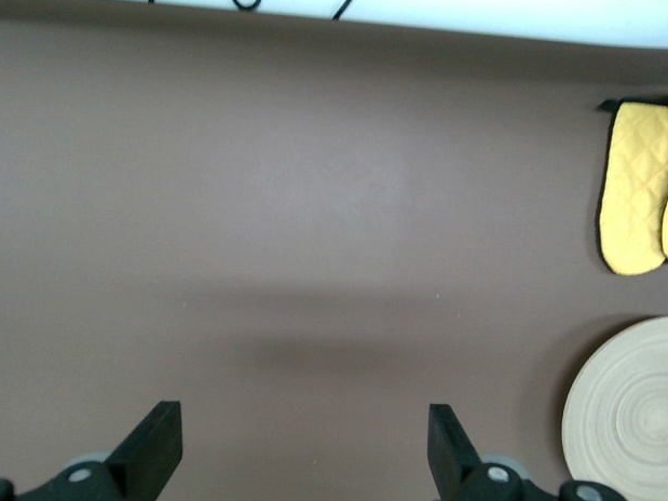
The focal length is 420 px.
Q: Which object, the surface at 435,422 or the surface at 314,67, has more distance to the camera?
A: The surface at 314,67 is further away.
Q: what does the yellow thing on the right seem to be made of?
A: it looks like it's made of quilted fabric with dark trim.
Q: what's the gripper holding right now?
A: nothing
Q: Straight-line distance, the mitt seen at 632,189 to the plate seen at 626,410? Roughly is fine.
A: I get 12 in.
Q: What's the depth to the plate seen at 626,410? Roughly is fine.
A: 22 in or so.
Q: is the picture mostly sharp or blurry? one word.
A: sharp
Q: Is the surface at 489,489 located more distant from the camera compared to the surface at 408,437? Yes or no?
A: No.
